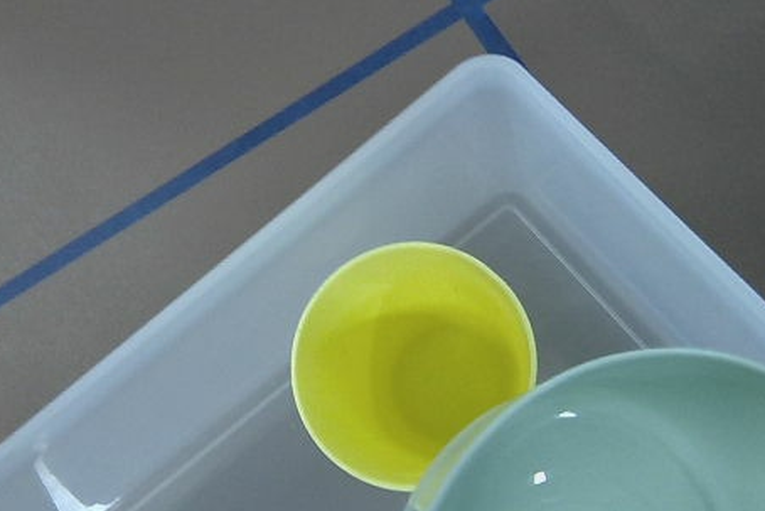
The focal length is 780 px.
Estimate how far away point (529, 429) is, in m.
0.215
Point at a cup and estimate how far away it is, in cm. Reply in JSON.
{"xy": [415, 338], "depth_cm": 31.7}
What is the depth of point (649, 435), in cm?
21.6
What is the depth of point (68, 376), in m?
0.371
